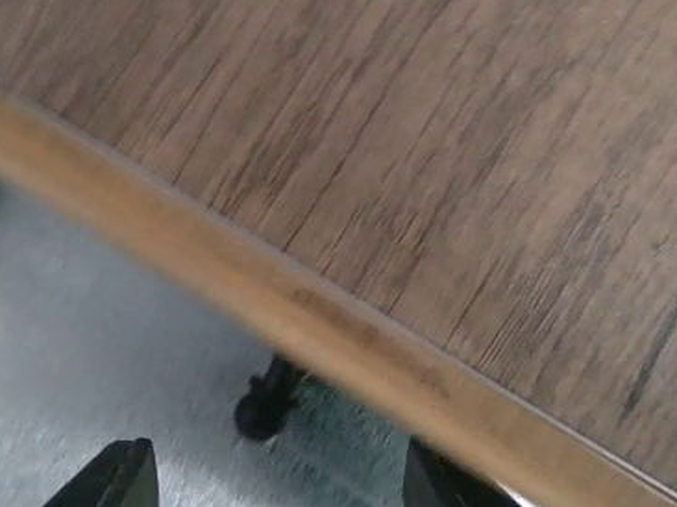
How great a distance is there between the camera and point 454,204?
0.391 ft

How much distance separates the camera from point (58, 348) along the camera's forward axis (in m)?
0.12

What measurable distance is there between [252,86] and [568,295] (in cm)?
6.2

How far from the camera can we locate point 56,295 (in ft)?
0.41

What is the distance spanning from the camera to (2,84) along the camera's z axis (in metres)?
0.12

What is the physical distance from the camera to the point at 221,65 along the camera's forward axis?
4.77 inches

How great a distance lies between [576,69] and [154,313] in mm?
80

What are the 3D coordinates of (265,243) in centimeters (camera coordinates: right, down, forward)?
(-1.2, -0.2, 12.1)

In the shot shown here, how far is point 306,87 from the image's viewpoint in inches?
4.74

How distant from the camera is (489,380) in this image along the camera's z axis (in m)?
0.12

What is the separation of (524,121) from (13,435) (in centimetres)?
10.3

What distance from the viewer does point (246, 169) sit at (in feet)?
0.40

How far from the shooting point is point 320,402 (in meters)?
0.12

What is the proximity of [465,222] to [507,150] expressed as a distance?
0.01 m

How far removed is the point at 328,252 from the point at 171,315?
2.9cm

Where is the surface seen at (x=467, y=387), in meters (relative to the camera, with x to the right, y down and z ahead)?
(0.020, 0.021, 0.117)

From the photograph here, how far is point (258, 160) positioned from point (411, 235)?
2.8 cm

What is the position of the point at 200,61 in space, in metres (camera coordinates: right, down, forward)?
(-0.024, -0.033, 0.121)
